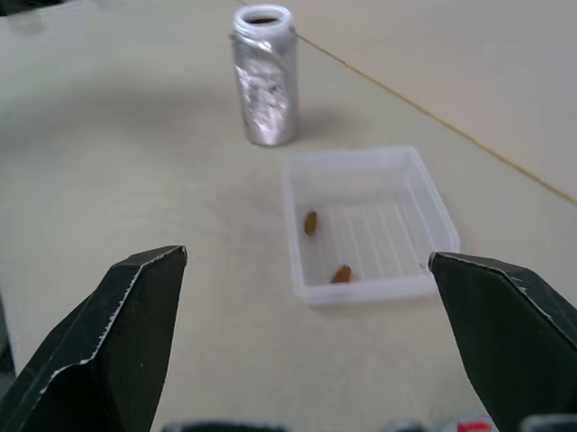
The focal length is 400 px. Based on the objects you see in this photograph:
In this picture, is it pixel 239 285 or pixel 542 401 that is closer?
pixel 542 401

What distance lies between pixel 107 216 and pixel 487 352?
29.5 centimetres

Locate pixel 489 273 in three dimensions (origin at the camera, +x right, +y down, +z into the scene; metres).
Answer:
(0.040, 0.011, 0.080)

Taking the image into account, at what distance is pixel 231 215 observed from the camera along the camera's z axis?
0.310 meters

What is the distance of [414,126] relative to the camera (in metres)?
0.386

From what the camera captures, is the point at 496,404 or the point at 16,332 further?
the point at 16,332

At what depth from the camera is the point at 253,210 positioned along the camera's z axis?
1.029 ft

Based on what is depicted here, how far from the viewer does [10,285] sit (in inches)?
10.64

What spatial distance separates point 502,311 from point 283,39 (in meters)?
0.294

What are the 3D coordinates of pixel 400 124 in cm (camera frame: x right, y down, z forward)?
(10.7, -8.8, 38.8)

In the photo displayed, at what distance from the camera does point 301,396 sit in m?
0.215

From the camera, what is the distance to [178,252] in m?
0.097

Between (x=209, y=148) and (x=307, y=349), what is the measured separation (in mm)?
211

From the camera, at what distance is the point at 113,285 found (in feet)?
0.229

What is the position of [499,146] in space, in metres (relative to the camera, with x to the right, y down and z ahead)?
(0.186, -0.062, 0.361)

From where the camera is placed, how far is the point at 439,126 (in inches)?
15.14

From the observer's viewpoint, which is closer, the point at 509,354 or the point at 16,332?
the point at 509,354

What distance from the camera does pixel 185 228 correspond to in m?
0.301

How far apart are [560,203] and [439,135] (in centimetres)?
11.4

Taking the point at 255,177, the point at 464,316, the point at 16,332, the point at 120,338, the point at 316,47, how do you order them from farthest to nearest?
the point at 316,47
the point at 255,177
the point at 16,332
the point at 464,316
the point at 120,338

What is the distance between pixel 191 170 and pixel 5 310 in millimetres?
171

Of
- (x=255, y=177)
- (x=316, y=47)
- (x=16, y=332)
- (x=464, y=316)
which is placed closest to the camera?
(x=464, y=316)

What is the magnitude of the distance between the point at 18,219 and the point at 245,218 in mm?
182
